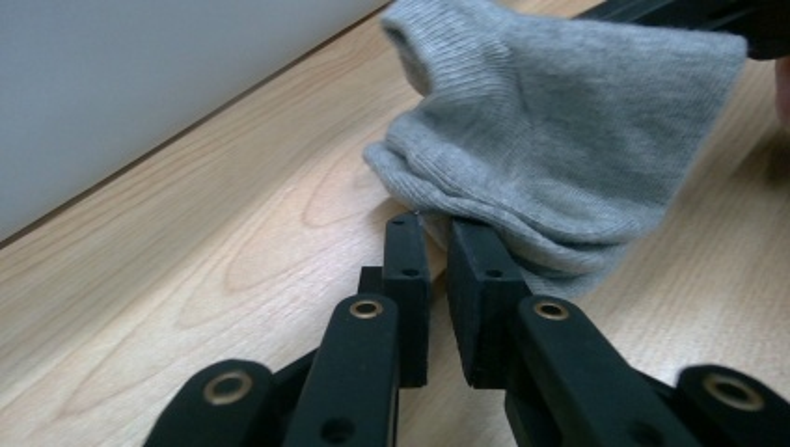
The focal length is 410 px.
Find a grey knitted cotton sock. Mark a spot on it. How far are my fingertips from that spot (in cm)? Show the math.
Where the fingertips would meet: pixel (429, 250), depth ≈ 11.4 cm
Grey knitted cotton sock: pixel (544, 144), depth ≈ 8.9 cm
Ahead = object depth − fingertip depth = 8.9 − 11.4 = -2.5 cm
Right of the fingertips ≈ 2.3 cm
Down from the fingertips ≈ -2.5 cm
Straight-line distance = √(ahead² + right² + down²) = √((-2.5)² + 2.3² + (-2.5)²) = 4.2 cm
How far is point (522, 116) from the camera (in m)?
0.09
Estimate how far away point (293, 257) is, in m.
0.12
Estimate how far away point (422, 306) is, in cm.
7.1
